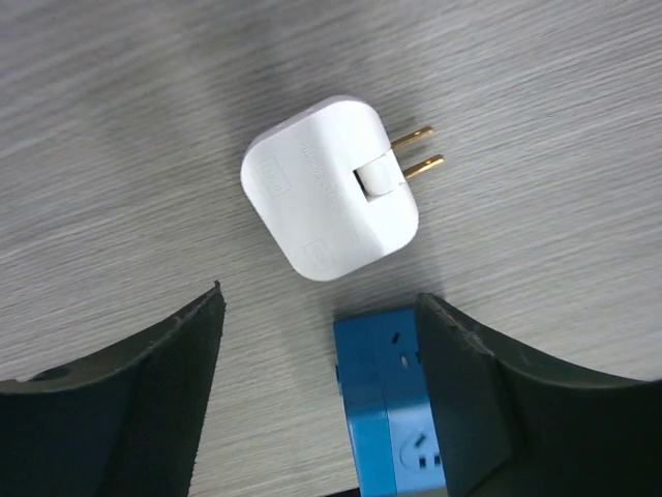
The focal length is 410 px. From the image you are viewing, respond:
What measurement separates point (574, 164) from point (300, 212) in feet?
0.397

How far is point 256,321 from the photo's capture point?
200 millimetres

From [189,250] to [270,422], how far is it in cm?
11.8

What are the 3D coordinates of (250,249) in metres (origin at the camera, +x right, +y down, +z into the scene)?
(-0.036, -0.001, 0.181)

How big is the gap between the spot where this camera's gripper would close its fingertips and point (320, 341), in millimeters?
66

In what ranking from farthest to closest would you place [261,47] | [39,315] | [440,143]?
1. [39,315]
2. [440,143]
3. [261,47]

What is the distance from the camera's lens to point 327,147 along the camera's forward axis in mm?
146

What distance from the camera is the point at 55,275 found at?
7.06 inches

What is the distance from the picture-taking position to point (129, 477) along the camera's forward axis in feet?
0.255

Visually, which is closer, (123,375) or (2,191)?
(123,375)

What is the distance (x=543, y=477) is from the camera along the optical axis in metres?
0.070

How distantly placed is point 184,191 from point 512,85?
13.7 cm

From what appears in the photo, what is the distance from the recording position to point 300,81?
0.492 ft

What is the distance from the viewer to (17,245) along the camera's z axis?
17.1cm

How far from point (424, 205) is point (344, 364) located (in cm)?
7.7

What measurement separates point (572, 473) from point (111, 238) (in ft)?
0.580

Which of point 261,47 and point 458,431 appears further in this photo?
point 261,47

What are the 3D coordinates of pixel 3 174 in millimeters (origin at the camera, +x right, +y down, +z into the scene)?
(-128, -30, 157)

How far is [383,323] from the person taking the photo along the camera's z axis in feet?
0.630

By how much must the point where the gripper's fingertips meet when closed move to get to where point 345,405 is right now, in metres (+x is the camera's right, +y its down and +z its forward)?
(0.009, 0.041, 0.006)

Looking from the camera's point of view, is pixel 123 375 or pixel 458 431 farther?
pixel 458 431

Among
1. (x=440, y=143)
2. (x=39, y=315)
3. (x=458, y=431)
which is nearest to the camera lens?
(x=458, y=431)

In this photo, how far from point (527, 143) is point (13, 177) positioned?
0.207 m

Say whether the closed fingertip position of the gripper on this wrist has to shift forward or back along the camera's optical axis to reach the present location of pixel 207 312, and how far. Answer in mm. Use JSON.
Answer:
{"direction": "back", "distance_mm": 22}

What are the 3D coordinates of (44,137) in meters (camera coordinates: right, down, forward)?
(-0.109, -0.043, 0.152)

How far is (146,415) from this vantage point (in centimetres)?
8.4

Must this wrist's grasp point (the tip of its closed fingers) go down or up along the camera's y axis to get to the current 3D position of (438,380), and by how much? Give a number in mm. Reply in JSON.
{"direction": "down", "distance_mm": 21}
